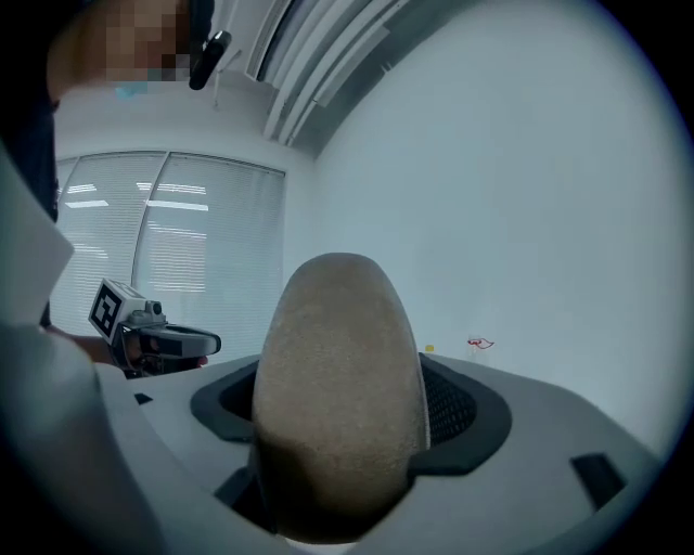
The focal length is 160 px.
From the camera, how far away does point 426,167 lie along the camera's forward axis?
0.56 m

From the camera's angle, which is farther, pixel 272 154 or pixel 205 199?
pixel 272 154

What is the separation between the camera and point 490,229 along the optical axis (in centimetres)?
38.5

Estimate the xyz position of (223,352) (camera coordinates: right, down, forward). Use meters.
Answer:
(-0.845, 0.538, 0.920)

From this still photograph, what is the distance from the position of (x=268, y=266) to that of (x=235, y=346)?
64.1cm

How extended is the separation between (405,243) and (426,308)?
274mm

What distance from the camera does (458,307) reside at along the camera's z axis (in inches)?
18.11

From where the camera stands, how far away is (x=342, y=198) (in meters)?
1.07

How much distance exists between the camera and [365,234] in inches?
33.49

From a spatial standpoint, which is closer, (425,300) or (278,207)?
(425,300)

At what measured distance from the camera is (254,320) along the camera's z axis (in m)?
1.09

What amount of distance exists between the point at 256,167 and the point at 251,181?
17.8 cm

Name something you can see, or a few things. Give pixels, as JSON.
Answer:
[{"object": "case", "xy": [338, 391]}]

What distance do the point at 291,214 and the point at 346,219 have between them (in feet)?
2.08

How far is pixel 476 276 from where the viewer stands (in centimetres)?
41.9

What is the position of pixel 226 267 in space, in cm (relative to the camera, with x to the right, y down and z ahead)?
(-86.0, -5.8, 102.5)

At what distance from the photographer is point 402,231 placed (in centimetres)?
65.9
